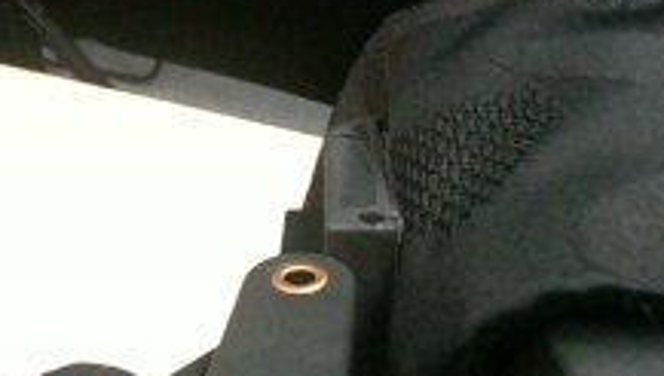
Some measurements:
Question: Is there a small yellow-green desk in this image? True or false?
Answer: False.

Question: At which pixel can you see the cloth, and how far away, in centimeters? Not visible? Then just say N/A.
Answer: (662, 184), 7.3 cm

